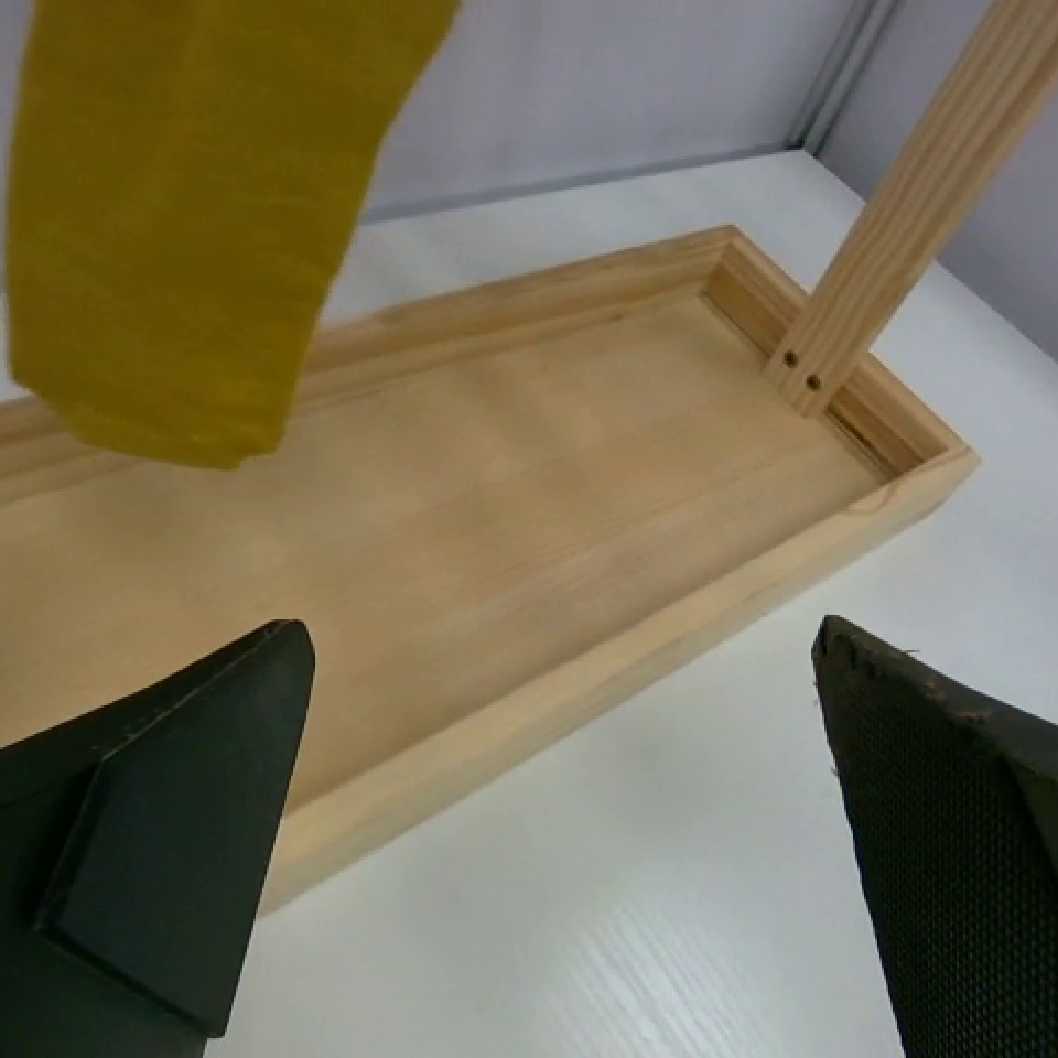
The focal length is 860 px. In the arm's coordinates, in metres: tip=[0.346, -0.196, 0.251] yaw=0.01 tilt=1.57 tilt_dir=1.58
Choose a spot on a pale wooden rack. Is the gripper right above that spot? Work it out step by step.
Pale wooden rack: pixel (543, 483)
Where the gripper would land: (411, 968)
Error right in the image ≈ 0.043 m
Error up in the image ≈ 0.247 m
Image right, in the arm's axes = (cos(yaw), sin(yaw)) = (cos(0.01), sin(0.01)) = (1.000, 0.010)
Image up, in the arm's axes = (-sin(yaw), cos(yaw)) = (-0.010, 1.000)
Move = error right * image right + error up * image up = 0.043 * (1.000, 0.010) + 0.247 * (-0.010, 1.000) = (0.041, 0.247) m
New position = tip + move = (0.346, -0.196) + (0.041, 0.247) = (0.387, 0.051) m
Length of the move = sqrt(0.041^2 + 0.247^2) = 0.250 m
Lined up (within 0.02 m)? 0.250 >= 0.02, so no
